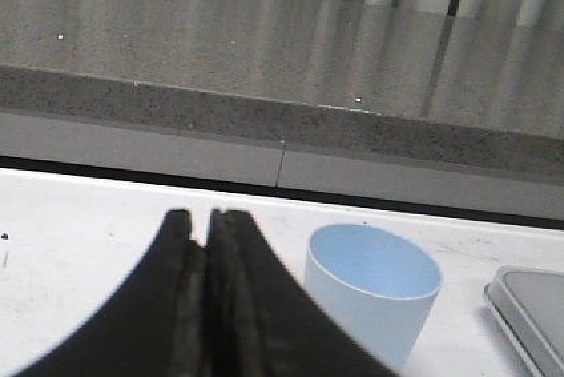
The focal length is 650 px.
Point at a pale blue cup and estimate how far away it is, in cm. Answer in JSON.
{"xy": [369, 277], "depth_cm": 41.0}
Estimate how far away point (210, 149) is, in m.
0.602
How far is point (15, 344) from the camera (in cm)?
38.2
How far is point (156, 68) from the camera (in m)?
0.612
